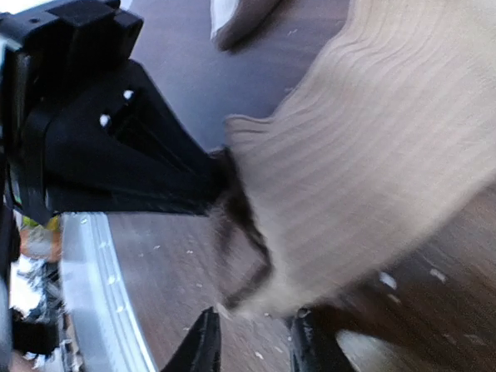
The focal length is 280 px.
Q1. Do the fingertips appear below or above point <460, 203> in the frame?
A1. below

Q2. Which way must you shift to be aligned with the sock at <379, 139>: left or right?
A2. right

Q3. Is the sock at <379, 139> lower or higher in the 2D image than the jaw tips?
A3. higher

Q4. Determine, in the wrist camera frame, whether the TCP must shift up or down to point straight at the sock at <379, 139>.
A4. up

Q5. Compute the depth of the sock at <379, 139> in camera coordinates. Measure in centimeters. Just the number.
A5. 8.4

